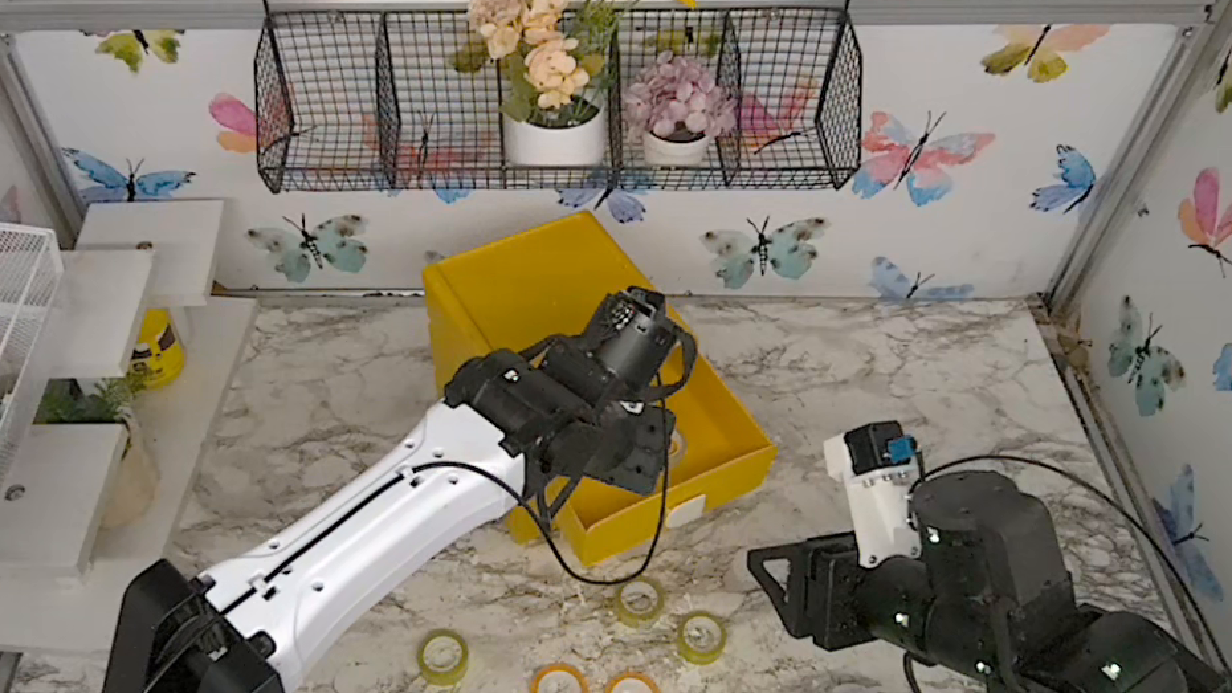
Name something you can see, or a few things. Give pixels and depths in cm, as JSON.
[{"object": "purple flowers small pot", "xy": [674, 105], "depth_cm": 88.9}, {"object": "white stepped shelf", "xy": [123, 388], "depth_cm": 97.9}, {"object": "yellow toy figure", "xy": [163, 358], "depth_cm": 110.1}, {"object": "peach flowers white pot", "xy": [546, 52], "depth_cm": 82.2}, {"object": "small green plant", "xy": [64, 399], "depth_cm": 98.8}]
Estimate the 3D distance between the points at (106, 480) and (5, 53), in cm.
45.0
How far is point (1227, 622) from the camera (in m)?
0.990
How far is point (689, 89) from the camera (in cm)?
88.3
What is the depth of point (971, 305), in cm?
124.2
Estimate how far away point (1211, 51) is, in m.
0.985
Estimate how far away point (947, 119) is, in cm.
108.8
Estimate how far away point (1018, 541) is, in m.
0.534
